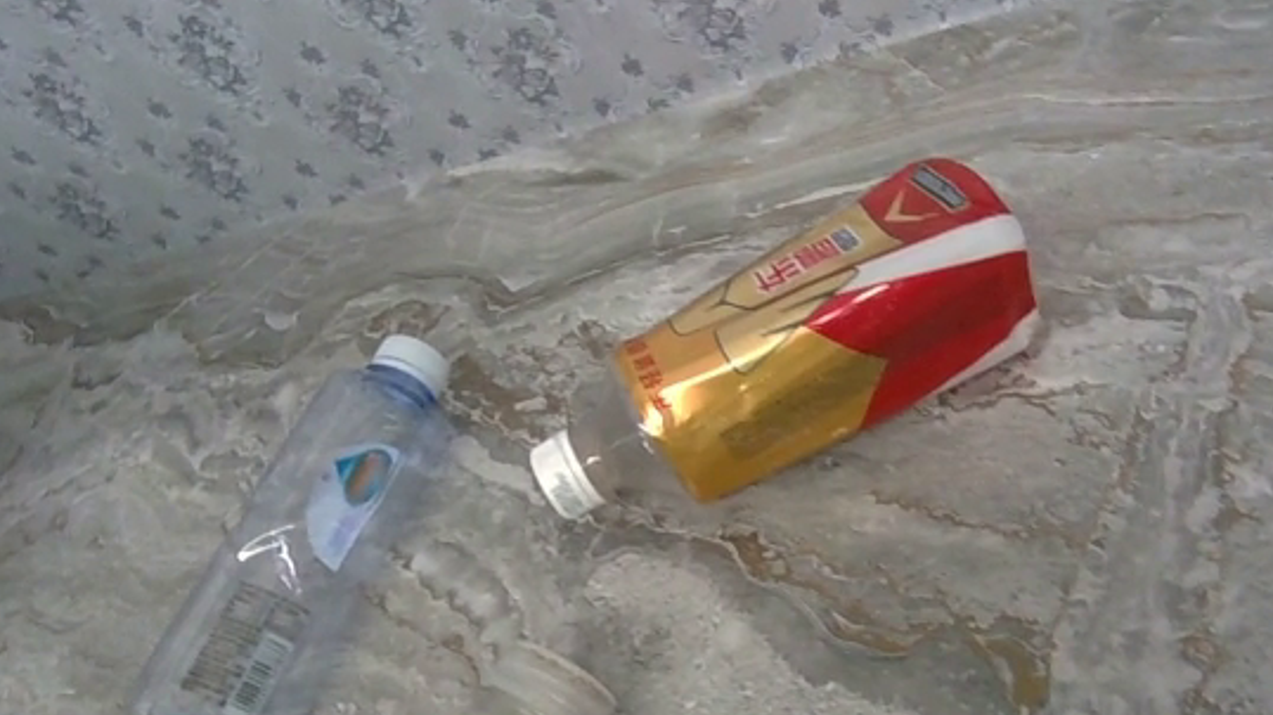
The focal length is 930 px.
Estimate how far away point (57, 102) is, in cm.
56.3
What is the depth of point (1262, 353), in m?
0.307
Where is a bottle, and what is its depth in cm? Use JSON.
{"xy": [900, 299], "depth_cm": 29.6}
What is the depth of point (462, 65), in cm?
53.2
